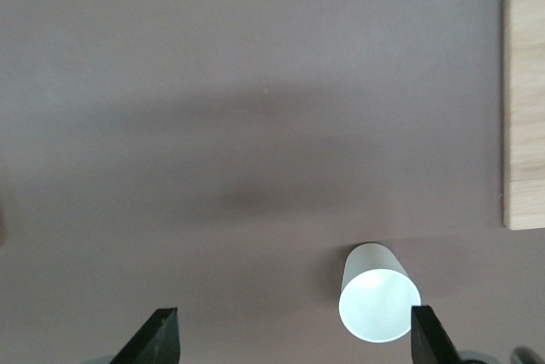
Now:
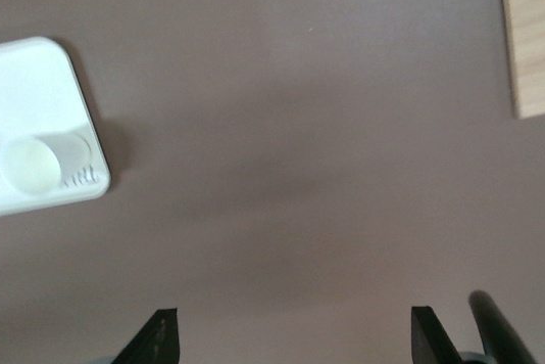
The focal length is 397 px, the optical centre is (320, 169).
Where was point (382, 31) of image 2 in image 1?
[353, 105]
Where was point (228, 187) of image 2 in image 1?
[145, 266]
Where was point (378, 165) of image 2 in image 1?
[332, 262]
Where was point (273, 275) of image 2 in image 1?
out of view
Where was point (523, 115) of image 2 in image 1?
[512, 226]
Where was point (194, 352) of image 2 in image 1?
out of view
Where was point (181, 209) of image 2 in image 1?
[84, 284]
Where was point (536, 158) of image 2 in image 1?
[522, 277]
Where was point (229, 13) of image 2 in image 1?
[166, 59]
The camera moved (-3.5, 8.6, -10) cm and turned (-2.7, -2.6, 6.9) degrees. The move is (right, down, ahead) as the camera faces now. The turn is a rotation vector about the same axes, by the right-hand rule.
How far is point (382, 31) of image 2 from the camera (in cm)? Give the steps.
Same point in image 1: (353, 105)
Lens distortion: small
With the camera's turn undone = (353, 105) rotated by (2.7, 2.6, -6.9) degrees = (362, 81)
Shift in y = 81 - 31 = 50 px
Pixels from centre = 81 - 169 = -88 px
Depth = (focal length × move down - pixels from centre × move ahead) / shift = (397 × 8.6 - (-88) × (-10)) / 50 = (3414.2 - 880) / 50 = 2534.2 / 50 = 50.7 cm
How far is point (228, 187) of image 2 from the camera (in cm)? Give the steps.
Same point in image 1: (145, 266)
Lens distortion: small
With the camera's turn undone = (145, 266) rotated by (2.7, 2.6, -6.9) degrees = (179, 263)
Shift in y = 263 - 187 = 76 px
Pixels from centre = 263 - 169 = 94 px
Depth = (focal length × move down - pixels from centre × move ahead) / shift = (397 × 8.6 - 94 × (-10)) / 76 = (3414.2 - (-940)) / 76 = 4354.2 / 76 = 57.3 cm
